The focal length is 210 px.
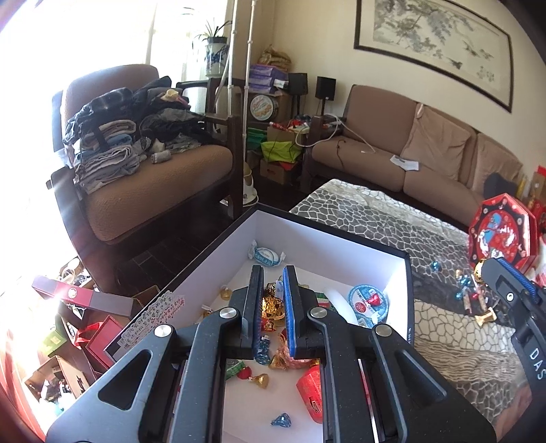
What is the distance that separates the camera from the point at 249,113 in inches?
69.21

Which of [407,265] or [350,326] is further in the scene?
[407,265]

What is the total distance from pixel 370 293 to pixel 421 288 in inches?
7.15

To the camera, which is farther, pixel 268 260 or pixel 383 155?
pixel 383 155

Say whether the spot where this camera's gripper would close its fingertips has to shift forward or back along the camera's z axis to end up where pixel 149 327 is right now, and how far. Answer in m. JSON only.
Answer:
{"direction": "forward", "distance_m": 0.054}

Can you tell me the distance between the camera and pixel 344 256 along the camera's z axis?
1.137 ft

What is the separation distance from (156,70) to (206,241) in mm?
1086

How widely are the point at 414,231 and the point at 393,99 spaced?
1.36 m

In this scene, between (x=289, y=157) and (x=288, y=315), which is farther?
(x=289, y=157)

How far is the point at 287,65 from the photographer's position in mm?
1670

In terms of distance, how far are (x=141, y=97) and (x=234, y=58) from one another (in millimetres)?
1120

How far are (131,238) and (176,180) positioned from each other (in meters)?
0.27

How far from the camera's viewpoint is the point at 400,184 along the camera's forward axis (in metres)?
1.06

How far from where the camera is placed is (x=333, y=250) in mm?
351

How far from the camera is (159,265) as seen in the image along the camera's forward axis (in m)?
0.84

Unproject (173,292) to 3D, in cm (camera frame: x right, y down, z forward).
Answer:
(-11.4, 8.6, 21.7)

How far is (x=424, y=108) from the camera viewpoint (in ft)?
3.73

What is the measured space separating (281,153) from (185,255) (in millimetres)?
974

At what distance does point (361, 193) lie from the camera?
723mm

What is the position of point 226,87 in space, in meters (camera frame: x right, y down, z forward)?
(-0.263, -0.766, 1.028)

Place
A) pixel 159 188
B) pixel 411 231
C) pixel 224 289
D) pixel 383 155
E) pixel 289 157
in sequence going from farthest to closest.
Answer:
pixel 289 157 → pixel 383 155 → pixel 159 188 → pixel 411 231 → pixel 224 289

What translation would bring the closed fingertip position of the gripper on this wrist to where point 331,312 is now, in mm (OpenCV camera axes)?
(24, 3, -53)

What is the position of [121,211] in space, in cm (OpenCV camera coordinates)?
(-46.9, -2.6, 53.9)

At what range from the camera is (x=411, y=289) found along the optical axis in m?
0.23

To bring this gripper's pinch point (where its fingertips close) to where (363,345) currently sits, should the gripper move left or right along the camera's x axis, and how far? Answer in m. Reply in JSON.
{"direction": "right", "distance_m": 0.035}

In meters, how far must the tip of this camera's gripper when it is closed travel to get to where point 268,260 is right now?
0.26

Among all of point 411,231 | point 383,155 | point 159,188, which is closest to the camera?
point 411,231
